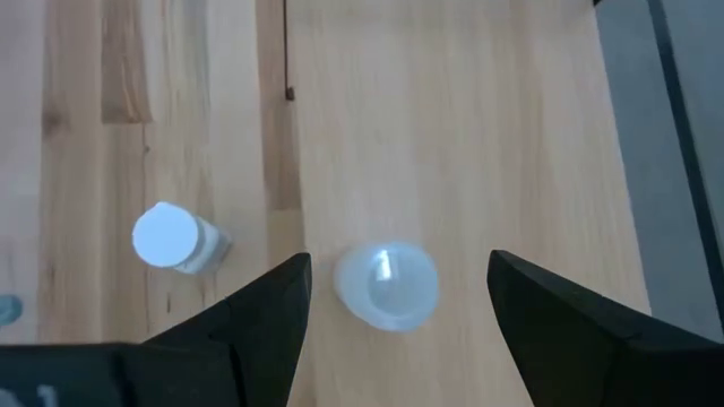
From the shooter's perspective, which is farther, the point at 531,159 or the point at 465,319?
the point at 531,159

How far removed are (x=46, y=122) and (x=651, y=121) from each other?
1.771 m

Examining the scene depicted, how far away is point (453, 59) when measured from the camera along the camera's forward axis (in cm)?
21.2

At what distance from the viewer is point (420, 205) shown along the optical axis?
195 millimetres

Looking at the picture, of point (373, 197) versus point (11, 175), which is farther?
point (11, 175)

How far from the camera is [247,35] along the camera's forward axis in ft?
1.128

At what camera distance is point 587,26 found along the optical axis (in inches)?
9.17

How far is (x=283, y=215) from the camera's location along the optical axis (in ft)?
1.068

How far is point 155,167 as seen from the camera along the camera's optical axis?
311mm

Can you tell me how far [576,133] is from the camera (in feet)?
0.722

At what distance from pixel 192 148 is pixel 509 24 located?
0.265m

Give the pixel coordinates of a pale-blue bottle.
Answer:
(386, 286)

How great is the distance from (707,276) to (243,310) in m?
1.813

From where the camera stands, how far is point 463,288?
19.3 cm

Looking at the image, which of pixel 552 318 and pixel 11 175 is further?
pixel 11 175

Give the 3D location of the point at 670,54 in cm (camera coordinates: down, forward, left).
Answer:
(-61.9, 148.3, -123.5)

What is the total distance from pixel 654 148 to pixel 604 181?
1.520 m

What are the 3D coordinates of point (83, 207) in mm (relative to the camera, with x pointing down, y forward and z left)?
(1, 296, 231)
